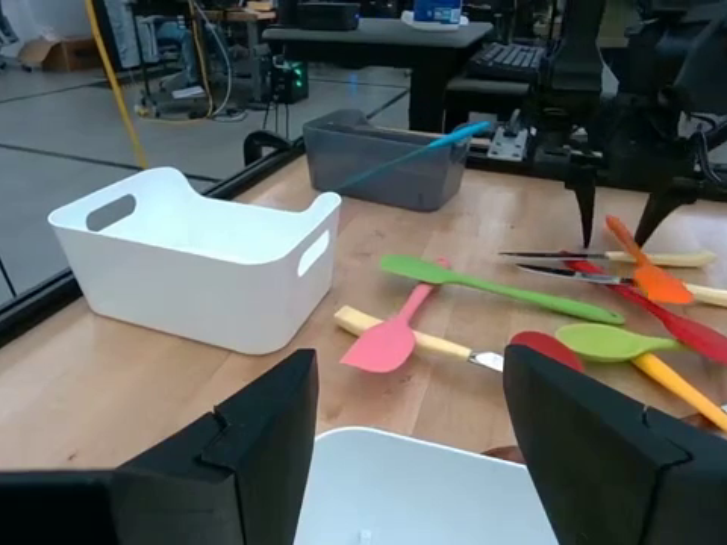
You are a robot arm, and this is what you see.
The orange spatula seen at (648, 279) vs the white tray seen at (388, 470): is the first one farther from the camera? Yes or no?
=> Yes
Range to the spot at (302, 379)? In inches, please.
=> 3.5 in
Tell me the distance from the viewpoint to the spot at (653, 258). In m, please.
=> 0.466 m
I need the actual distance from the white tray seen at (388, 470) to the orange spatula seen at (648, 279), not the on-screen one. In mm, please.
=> 331 mm
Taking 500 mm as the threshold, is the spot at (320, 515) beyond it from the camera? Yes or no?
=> No
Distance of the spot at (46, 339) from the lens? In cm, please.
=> 35.1 cm
